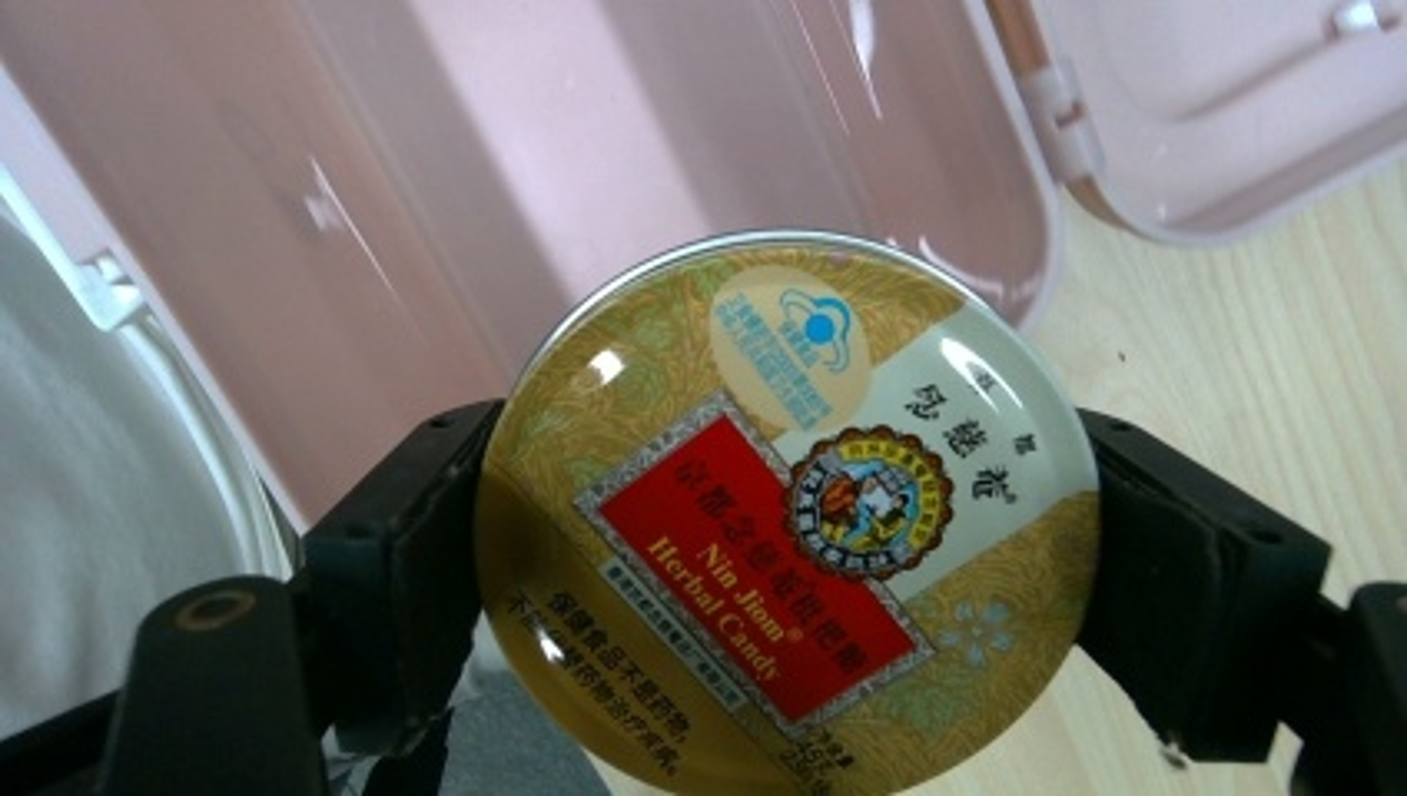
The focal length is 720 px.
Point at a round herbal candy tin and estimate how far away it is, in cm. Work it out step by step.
Location: (788, 519)
Edges: (479, 512), (1096, 512)
Span in pixels = 1096 - 479 = 617 px
Actual span ≈ 6.1 cm
Distance = focal length · actual span / span in pixels = 720 · 6.1 / 617 = 7.1 cm
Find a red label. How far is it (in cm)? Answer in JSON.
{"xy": [804, 625], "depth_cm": 7.2}
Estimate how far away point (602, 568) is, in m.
0.072
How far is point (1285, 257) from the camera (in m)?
0.253
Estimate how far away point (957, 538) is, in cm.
7.0
